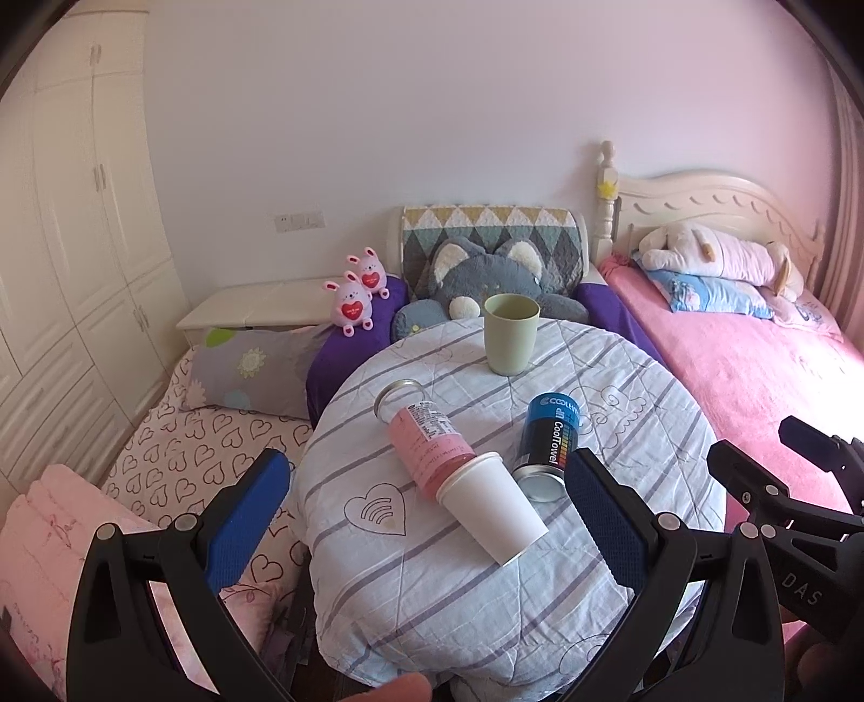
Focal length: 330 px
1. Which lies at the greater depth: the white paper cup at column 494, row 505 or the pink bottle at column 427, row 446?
I'd go with the pink bottle.
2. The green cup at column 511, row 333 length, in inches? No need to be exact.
It's about 5 in long.
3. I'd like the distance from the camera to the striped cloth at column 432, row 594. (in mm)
I'd estimate 238 mm.
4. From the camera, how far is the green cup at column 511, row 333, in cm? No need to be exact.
44 cm or so.
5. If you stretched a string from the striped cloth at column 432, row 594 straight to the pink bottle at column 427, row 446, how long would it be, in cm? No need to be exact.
Best guess: 14 cm.
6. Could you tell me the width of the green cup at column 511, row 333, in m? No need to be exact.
Best guess: 0.07 m.
